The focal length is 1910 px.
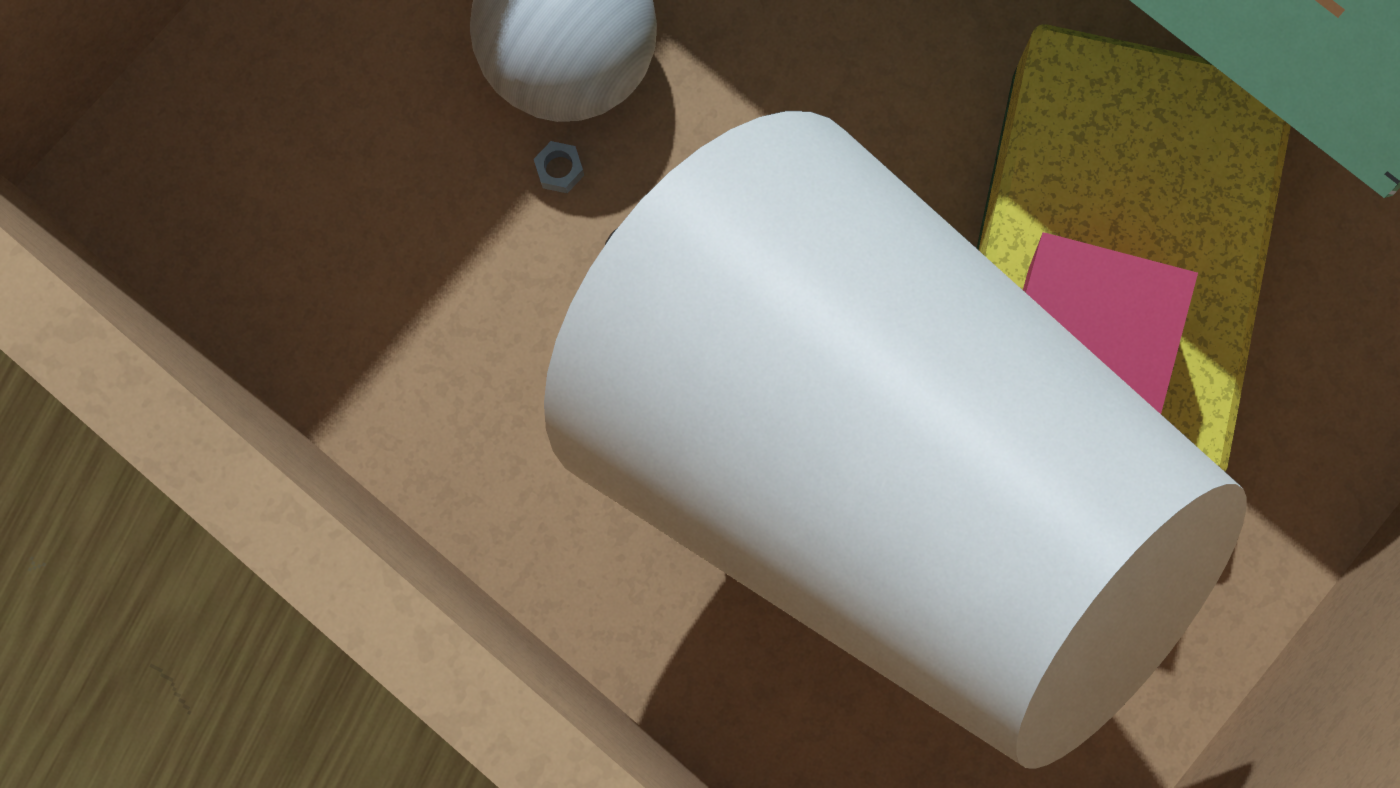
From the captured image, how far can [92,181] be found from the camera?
42.4cm

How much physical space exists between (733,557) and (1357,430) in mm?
166

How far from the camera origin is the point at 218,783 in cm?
40.5

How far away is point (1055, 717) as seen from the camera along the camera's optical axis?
0.302m

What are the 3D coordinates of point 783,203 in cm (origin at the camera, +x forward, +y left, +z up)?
(31.5, -1.4, 3.1)

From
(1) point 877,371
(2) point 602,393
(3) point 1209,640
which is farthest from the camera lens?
(3) point 1209,640

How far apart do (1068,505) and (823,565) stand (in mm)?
41

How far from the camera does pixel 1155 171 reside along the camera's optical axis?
0.392 meters

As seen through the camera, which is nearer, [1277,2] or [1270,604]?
[1277,2]

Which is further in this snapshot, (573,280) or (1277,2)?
(573,280)

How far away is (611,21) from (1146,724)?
185 mm

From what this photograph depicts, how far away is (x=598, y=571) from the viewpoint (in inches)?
16.10

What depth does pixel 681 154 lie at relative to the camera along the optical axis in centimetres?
42.4

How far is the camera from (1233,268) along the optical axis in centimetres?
38.8

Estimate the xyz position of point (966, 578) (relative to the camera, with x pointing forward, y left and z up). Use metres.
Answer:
(0.289, -0.040, -0.028)

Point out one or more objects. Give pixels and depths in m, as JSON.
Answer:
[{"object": "cup", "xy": [886, 438], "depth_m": 0.295}]

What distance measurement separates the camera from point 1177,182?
39.1cm

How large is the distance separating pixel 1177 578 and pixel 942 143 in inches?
5.78
